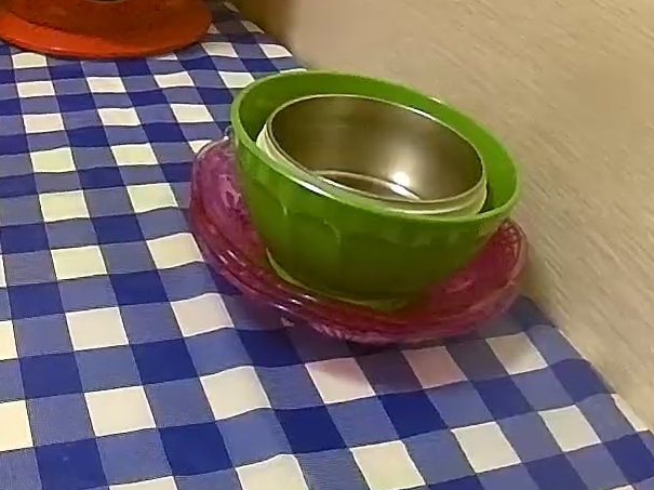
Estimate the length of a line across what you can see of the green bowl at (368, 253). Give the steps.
Physical span ≈ 12.5 cm
Opposite edges: (235, 156), (498, 226)
Span in pixels = sqrt((498 - 235)^2 + (226 - 156)^2) = 272 px
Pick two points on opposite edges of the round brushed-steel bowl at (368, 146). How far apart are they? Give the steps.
Physical span ≈ 11.6 cm
Opposite edges: (269, 119), (484, 180)
Span in pixels = sqrt((484 - 269)^2 + (180 - 119)^2) = 223 px
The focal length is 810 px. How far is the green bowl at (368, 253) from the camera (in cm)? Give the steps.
Distance = focal length * physical span / span in pixels = 810 * 12.5 / 272 = 37.2 cm
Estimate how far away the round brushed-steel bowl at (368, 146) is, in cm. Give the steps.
Distance = focal length * physical span / span in pixels = 810 * 11.6 / 223 = 42.1 cm
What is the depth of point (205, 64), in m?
0.65
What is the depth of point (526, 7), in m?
0.42
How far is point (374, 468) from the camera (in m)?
0.35
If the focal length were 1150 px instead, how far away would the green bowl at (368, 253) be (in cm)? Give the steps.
Distance = focal length * physical span / span in pixels = 1150 * 12.5 / 272 = 52.8 cm
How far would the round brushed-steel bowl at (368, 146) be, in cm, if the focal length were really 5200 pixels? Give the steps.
Distance = focal length * physical span / span in pixels = 5200 * 11.6 / 223 = 270.5 cm
